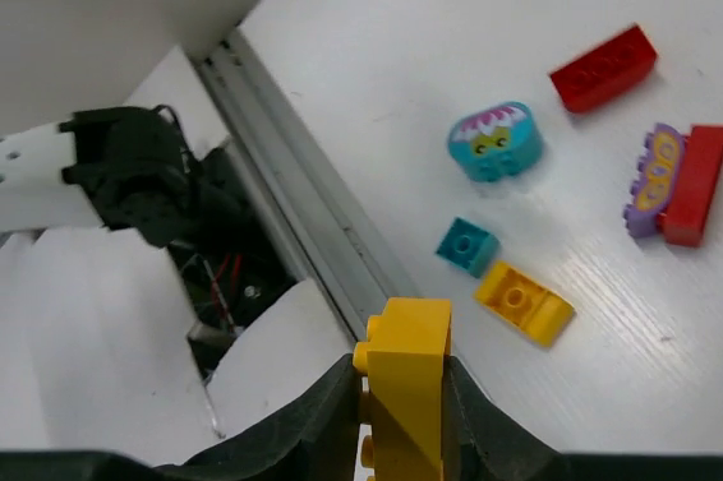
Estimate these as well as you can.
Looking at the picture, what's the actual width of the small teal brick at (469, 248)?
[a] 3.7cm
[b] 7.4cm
[a] 3.7cm
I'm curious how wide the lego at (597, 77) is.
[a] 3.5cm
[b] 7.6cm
[a] 3.5cm
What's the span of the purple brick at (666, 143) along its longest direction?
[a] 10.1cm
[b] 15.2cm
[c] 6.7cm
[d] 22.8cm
[c] 6.7cm
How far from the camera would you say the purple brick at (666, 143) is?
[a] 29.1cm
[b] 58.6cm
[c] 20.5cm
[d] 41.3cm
[a] 29.1cm
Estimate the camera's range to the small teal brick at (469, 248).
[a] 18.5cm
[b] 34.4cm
[b] 34.4cm
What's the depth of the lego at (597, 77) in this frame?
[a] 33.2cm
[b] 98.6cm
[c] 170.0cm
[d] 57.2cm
[a] 33.2cm
